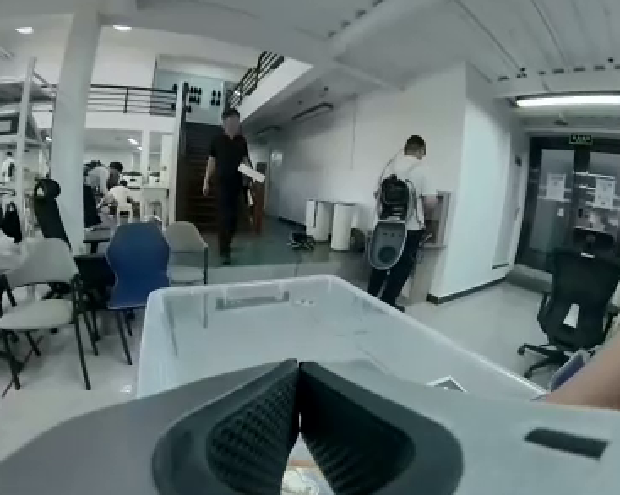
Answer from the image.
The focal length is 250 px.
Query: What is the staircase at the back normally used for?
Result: It is used for walking up and down between floors.
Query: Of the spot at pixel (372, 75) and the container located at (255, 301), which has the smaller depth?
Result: the container located at (255, 301)
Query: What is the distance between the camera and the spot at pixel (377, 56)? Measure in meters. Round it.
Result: 2.5m
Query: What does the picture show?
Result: A gripper is held over a translucent plastic bin in a bright indoor space with chairs, a staircase and several people in the background.
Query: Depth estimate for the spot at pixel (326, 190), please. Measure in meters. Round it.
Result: 4.5m
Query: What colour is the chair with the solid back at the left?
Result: The chair is blue.
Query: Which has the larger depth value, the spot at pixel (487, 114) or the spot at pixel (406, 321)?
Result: the spot at pixel (487, 114)
